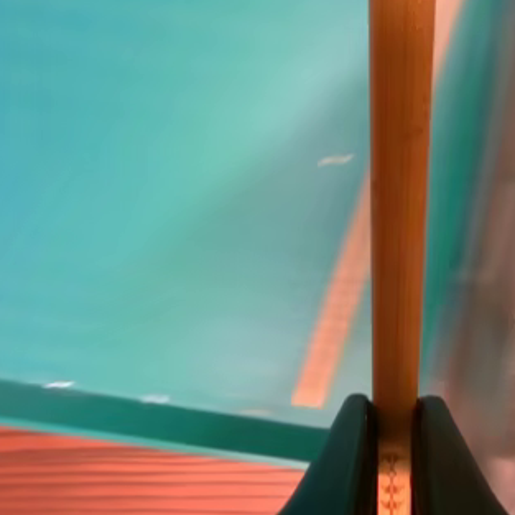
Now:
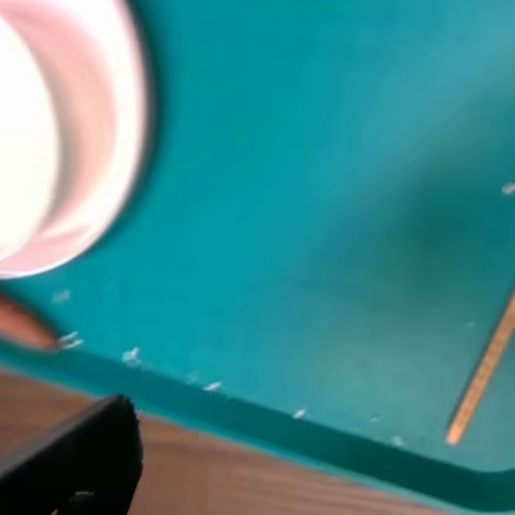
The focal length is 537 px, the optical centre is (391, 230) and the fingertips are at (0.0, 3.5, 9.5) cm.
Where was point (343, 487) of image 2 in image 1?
[211, 466]
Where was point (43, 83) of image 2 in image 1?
out of view
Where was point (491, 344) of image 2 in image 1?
[324, 308]
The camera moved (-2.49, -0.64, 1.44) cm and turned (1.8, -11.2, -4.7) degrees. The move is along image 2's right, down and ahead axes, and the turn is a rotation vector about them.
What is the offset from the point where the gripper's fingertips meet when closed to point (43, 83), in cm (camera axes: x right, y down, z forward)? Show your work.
Same point in image 1: out of view, so can't triangulate
Depth by eye ≈ 20.8 cm
Right of the camera ≈ -13.7 cm
Down from the camera ≈ -5.8 cm
Offset = (right, down, depth) - fingertips = (-13.7, -5.8, 20.8) - (0.0, 3.5, 9.5) = (-13.7, -9.3, 11.3) cm
Would closing now pinch that exact spot? no
